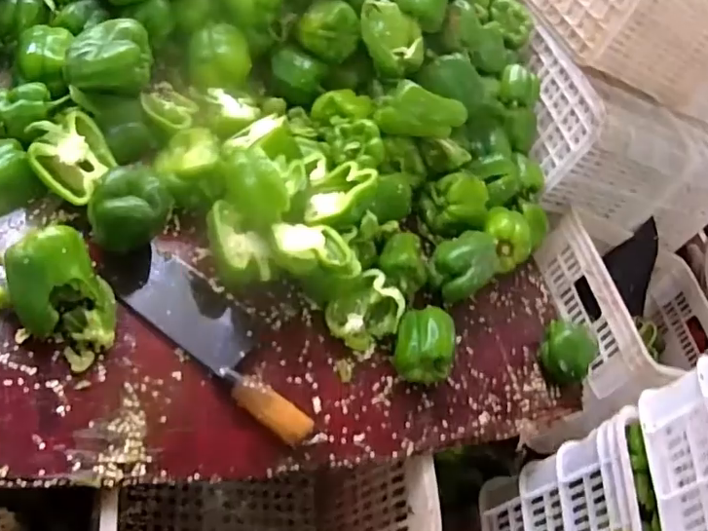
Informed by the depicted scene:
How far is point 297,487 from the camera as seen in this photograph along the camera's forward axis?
84.9cm

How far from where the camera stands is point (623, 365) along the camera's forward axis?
2.847 ft

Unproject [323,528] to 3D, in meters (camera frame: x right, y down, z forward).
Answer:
(-0.036, 0.375, 0.799)

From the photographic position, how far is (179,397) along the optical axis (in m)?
0.54

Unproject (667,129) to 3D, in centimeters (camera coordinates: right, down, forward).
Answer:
(59.2, -24.7, 99.1)

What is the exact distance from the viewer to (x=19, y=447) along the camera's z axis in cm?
43.6

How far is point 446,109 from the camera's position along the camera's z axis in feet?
2.53

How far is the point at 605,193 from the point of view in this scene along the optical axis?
1.01m

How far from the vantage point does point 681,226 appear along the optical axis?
1204 mm

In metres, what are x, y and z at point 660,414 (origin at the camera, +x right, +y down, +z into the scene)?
(0.354, 0.166, 0.603)

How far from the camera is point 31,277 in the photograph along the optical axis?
0.47 meters

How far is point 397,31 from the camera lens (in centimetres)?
78.8
